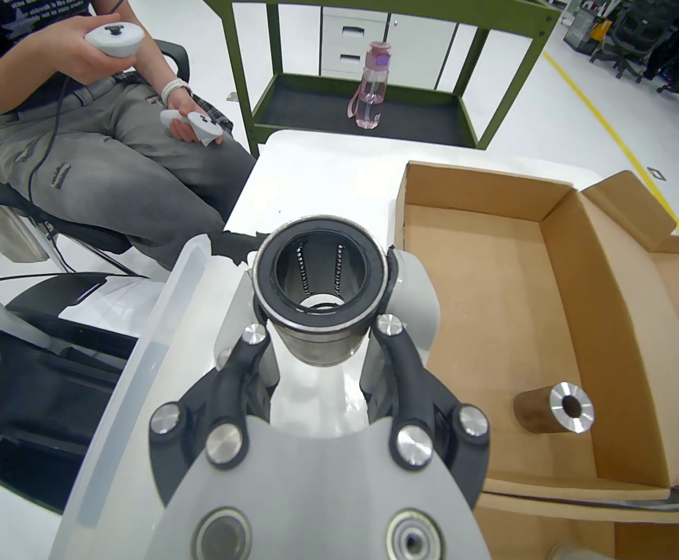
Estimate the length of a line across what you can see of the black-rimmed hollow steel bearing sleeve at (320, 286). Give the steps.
Real size ~ 5.4 cm
Opposite edges: (273, 324), (375, 243)
Size in pixels = sqrt((375 - 273)**2 + (324 - 243)**2) = 130 px
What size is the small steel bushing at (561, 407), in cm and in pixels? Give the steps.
Real size ~ 6.1 cm
Opposite edges: (513, 407), (593, 407)
Size in pixels = 593 - 513 = 80 px
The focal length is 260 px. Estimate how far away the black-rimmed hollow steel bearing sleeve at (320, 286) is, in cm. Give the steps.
Depth = focal length * real size / size in pixels = 260 * 5.4 / 130 = 10.8 cm
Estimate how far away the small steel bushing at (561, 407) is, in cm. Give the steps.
Depth = focal length * real size / size in pixels = 260 * 6.1 / 80 = 19.8 cm
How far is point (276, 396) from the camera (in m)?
0.241
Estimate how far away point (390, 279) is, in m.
0.105
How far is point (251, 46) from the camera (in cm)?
210.9
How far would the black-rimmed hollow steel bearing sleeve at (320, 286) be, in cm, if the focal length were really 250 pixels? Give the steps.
Depth = focal length * real size / size in pixels = 250 * 5.4 / 130 = 10.4 cm
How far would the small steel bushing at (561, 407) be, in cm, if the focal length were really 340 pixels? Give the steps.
Depth = focal length * real size / size in pixels = 340 * 6.1 / 80 = 25.9 cm
